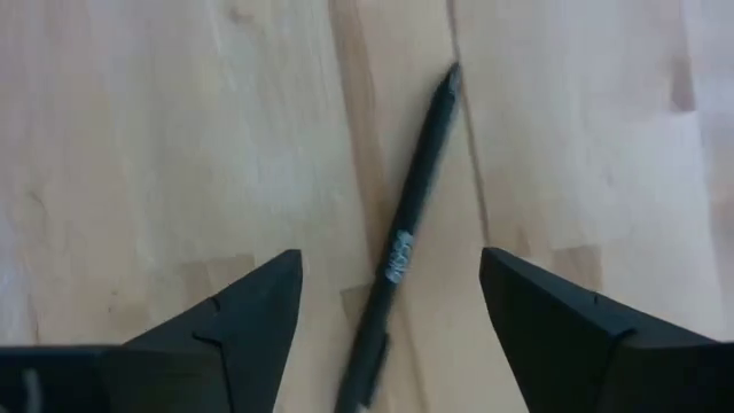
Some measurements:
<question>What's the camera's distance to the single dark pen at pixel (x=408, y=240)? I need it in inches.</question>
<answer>5.4 inches.</answer>
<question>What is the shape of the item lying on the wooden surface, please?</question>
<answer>It is long and slender, narrowing to a point at its upper end.</answer>
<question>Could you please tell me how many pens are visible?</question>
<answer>Just one pen.</answer>
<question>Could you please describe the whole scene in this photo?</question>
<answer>A black pen with some pale lettering lies on a light wooden surface made of joined strips. Dark gripper fingers reach in from the lower part of the view. The image is slightly blurry.</answer>
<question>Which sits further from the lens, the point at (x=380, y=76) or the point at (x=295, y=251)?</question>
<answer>The point at (x=380, y=76).</answer>
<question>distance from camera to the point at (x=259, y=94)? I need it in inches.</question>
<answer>5.4 inches.</answer>
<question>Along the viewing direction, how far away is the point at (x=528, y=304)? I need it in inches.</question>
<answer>3.3 inches.</answer>
